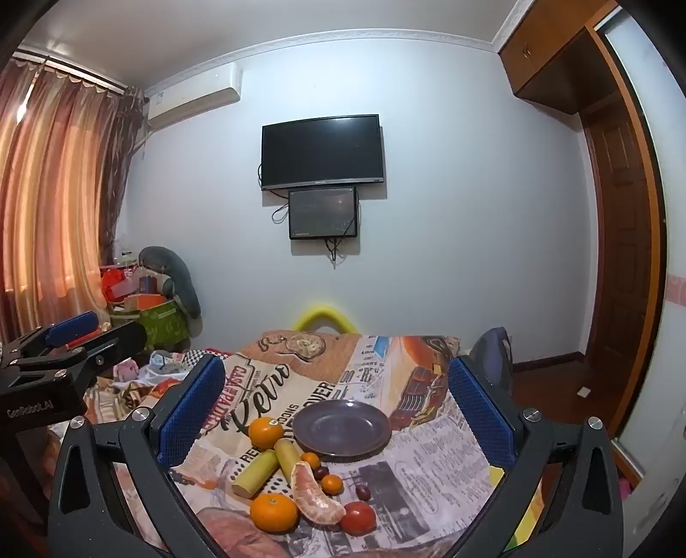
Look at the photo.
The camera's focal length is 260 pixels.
Between the plate located at (343, 426) and the tablecloth located at (428, 450), the more distant from the lens is the plate.
Between the surface at (463, 212) and the peeled pomelo wedge located at (315, 498), the more distant from the lens is the surface at (463, 212).
Between the surface at (259, 458) and the surface at (473, 82), the more distant from the lens is the surface at (473, 82).
Between the surface at (458, 154) and the surface at (213, 200), the more distant from the lens is the surface at (213, 200).
Between the surface at (418, 371) and the surface at (501, 323), the more distant from the lens is the surface at (501, 323).
